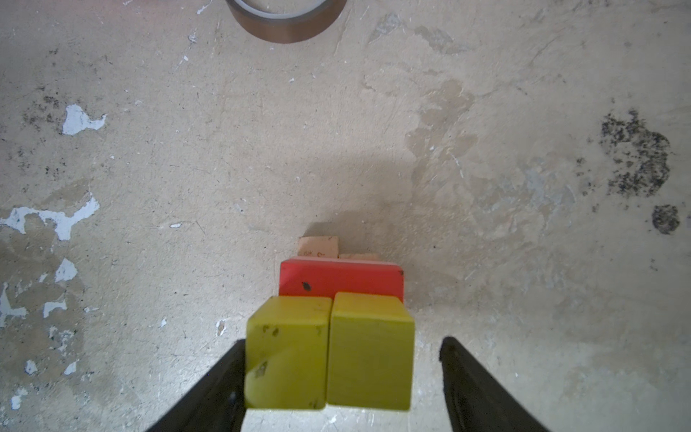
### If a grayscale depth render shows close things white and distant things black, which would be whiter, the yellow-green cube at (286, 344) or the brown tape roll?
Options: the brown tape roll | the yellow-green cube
the yellow-green cube

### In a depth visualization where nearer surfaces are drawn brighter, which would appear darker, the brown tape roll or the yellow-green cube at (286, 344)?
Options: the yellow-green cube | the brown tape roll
the brown tape roll

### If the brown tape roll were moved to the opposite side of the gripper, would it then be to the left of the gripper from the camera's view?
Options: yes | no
no

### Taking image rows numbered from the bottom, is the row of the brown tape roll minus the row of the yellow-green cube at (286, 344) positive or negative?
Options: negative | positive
positive

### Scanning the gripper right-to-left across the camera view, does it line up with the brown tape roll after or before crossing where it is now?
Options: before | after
after

